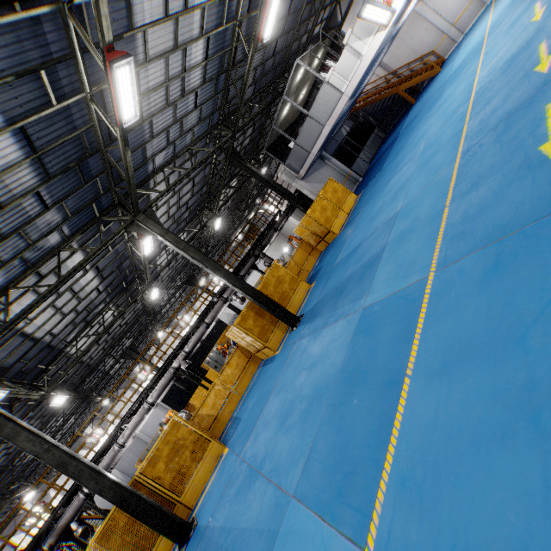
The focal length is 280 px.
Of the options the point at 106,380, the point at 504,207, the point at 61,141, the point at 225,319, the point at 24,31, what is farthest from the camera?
the point at 225,319

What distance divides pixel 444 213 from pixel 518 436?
4697 millimetres

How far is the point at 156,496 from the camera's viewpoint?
29.8 feet

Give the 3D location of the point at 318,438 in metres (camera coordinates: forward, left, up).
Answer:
(4.95, -0.78, -2.93)

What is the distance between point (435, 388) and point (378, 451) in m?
1.10

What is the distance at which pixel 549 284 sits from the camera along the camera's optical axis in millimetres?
2844

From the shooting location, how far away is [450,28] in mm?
19078

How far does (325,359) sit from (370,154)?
22.0m

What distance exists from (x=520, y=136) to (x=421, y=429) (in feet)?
17.9

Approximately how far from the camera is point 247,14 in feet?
38.6

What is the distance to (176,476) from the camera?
9344 mm

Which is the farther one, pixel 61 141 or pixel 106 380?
pixel 106 380

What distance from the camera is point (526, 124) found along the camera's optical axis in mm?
5094

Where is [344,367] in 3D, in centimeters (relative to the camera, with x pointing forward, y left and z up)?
(570, -143, -190)

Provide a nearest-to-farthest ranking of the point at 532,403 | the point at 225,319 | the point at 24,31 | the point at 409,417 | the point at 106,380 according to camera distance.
the point at 532,403 < the point at 409,417 < the point at 24,31 < the point at 106,380 < the point at 225,319

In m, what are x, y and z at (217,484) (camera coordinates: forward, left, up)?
(8.44, 1.78, -6.39)

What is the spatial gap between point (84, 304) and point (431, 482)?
53.8ft

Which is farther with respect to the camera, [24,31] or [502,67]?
[502,67]

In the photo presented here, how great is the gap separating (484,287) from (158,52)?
36.4ft

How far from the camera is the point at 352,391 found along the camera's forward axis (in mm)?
4902

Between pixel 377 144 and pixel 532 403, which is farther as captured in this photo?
pixel 377 144

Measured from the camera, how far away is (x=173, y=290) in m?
29.7

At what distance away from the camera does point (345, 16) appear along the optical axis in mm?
21203
